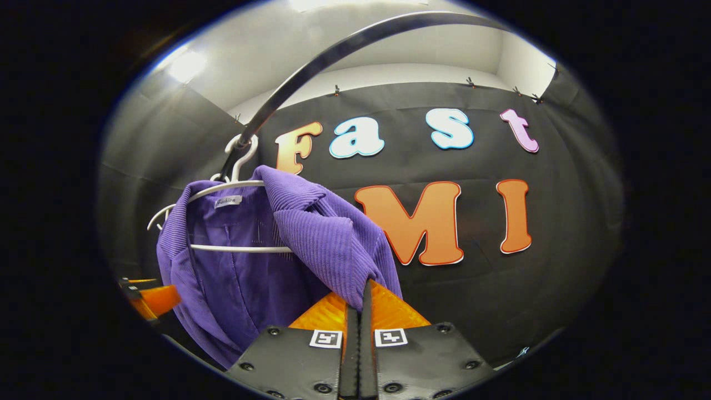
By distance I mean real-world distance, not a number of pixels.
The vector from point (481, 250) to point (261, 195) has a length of 0.653 m.
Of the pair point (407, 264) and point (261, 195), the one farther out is point (407, 264).
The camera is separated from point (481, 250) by 0.487 m.
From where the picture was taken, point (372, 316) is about 0.083 m away.
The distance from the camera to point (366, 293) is 0.108 m.
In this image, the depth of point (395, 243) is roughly 0.584 m.
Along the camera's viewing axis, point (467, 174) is 0.553 m out.
